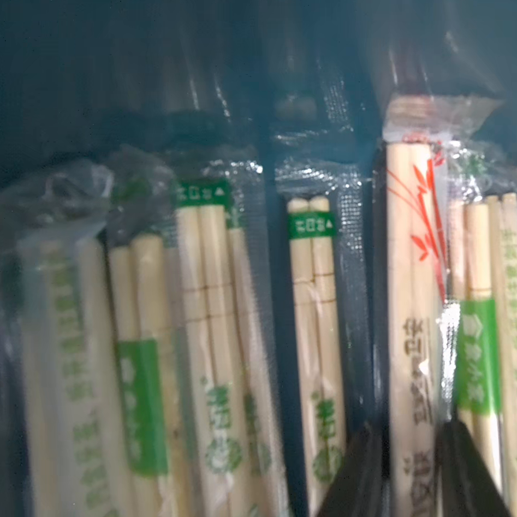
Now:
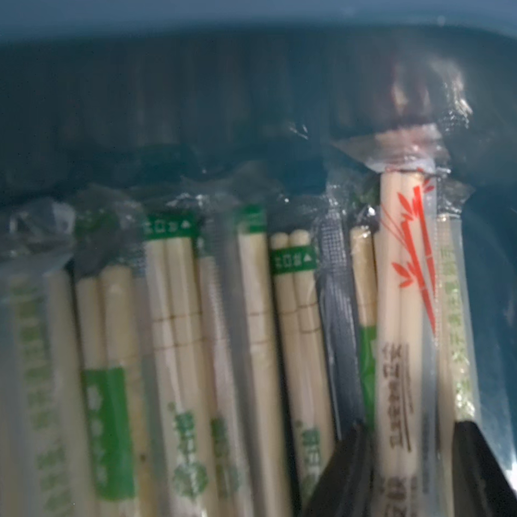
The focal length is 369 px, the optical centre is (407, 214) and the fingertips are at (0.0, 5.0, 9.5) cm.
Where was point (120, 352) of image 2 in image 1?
[153, 324]
